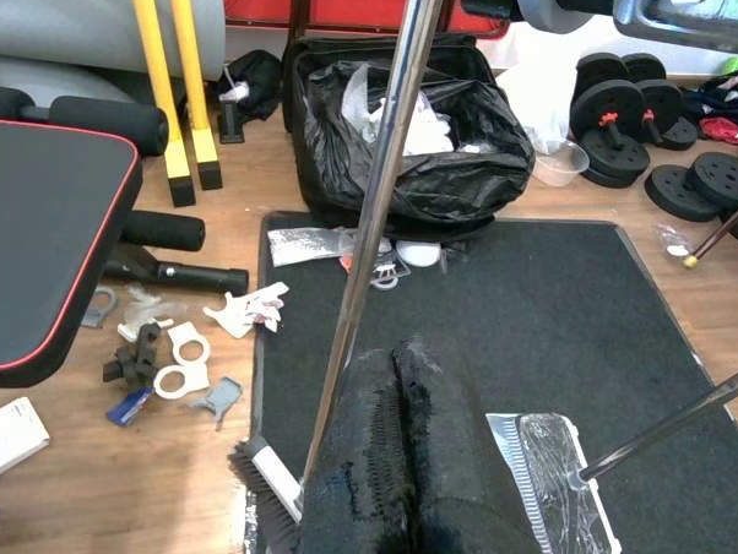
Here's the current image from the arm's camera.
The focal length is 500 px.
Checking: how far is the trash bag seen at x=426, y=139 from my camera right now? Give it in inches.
40.5 inches

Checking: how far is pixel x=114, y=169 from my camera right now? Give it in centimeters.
48.2 centimeters

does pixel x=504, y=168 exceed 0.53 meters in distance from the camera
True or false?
true

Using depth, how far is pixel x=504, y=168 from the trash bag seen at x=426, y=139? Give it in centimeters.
17.1 centimeters

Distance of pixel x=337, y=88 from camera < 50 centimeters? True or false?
false

